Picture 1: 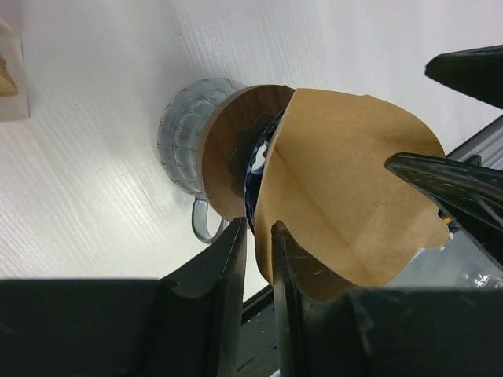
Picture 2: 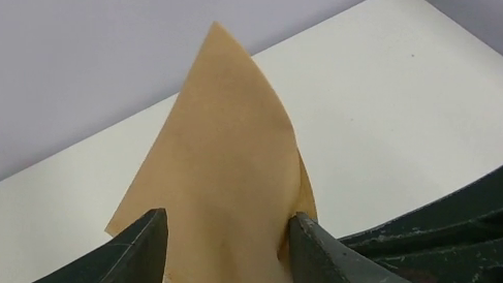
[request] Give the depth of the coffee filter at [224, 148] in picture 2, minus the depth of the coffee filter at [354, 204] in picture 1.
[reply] -30 millimetres
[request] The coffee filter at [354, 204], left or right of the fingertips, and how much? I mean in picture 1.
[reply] 56 millimetres to the right
